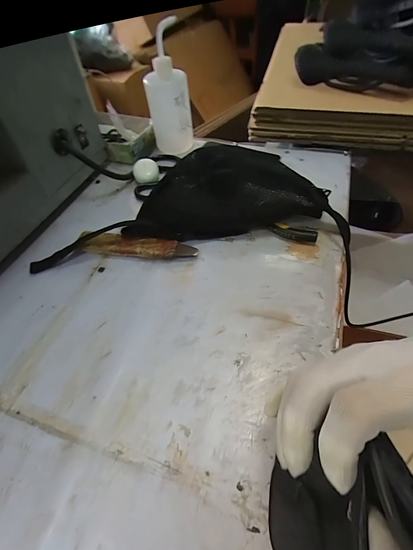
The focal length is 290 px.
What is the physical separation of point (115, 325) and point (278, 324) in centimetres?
19.9

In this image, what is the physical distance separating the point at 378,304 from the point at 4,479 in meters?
0.771

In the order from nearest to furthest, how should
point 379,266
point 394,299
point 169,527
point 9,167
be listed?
point 169,527 < point 9,167 < point 394,299 < point 379,266

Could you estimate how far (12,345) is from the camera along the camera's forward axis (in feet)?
1.142

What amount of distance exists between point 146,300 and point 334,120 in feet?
1.571

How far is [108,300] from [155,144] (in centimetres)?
39.2

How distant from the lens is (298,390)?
17.7 cm

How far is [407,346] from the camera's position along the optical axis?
186 mm

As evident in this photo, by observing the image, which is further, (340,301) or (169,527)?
(340,301)

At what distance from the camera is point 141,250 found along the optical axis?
1.350ft

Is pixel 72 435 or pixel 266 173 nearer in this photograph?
pixel 72 435

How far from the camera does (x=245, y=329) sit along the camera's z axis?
1.111ft

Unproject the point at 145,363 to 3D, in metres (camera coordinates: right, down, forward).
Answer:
(-0.068, 0.099, 0.321)

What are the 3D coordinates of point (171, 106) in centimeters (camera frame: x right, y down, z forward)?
(-6.7, -32.1, 54.8)

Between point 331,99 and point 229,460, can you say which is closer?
point 229,460

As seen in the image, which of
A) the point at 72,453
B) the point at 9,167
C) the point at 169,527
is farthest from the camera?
the point at 9,167

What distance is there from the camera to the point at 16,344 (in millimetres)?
350

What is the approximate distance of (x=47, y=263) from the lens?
0.425 meters

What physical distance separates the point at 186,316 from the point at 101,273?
0.484 ft

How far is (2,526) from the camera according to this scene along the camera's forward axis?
0.241m

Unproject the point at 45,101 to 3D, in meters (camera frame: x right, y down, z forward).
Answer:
(-0.239, -0.257, 0.427)

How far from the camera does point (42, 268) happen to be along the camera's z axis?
421 mm

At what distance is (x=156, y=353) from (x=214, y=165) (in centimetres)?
27.4
